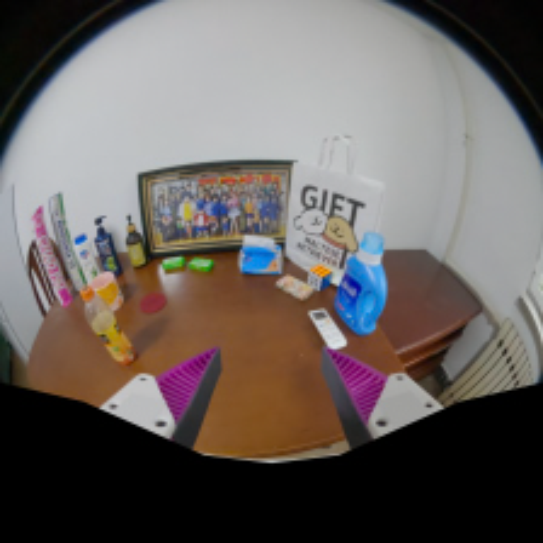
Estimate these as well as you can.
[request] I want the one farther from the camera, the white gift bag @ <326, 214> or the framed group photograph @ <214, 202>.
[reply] The framed group photograph
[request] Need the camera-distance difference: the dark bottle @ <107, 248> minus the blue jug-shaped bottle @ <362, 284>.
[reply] Approx. 4.8 inches
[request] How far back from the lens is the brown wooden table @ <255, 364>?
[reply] Approx. 16.6 inches
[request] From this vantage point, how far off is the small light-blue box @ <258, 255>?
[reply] Approx. 27.6 inches
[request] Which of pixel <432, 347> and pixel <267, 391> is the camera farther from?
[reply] Pixel <432, 347>
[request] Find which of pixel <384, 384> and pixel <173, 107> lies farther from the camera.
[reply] Pixel <173, 107>
